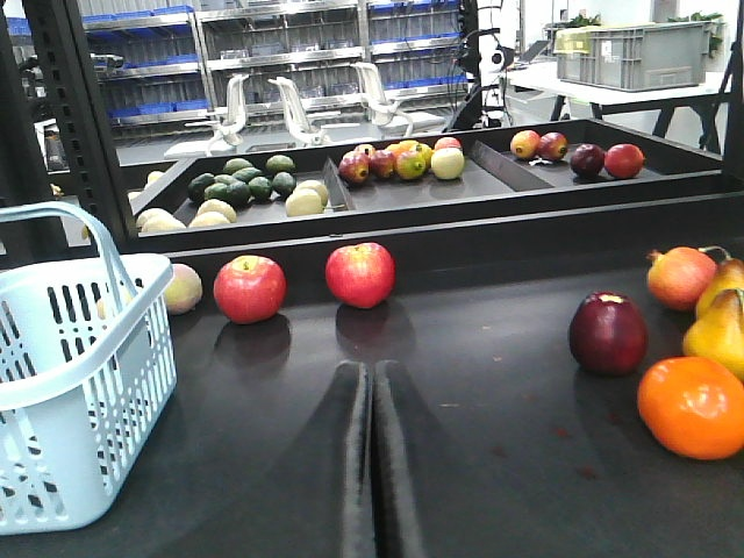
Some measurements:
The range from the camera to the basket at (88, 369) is 42.9 centimeters.
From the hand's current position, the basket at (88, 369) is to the left.
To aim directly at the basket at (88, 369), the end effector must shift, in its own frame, down.
